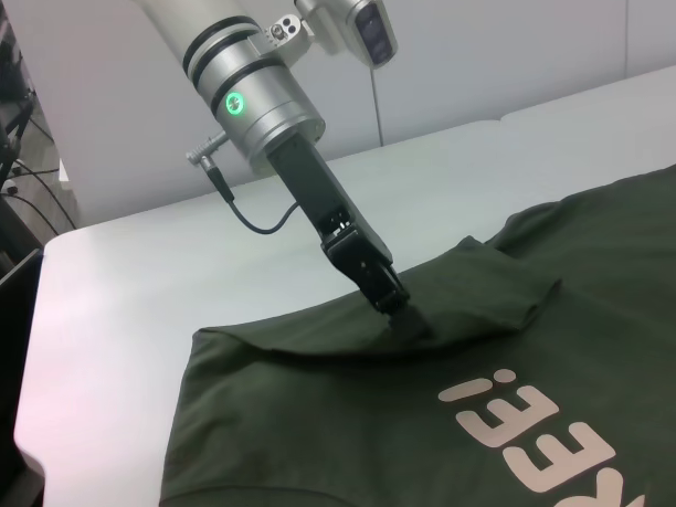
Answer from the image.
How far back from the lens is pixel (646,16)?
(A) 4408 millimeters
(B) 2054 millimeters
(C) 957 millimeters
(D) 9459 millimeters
(C)
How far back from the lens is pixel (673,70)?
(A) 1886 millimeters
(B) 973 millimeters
(B)
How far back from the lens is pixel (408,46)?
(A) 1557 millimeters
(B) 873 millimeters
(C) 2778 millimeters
(B)
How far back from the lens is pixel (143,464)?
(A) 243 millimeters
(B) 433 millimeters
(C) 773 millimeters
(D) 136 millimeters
(B)
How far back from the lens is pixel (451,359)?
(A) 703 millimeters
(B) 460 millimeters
(B)
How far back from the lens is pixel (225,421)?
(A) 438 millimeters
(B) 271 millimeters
(A)
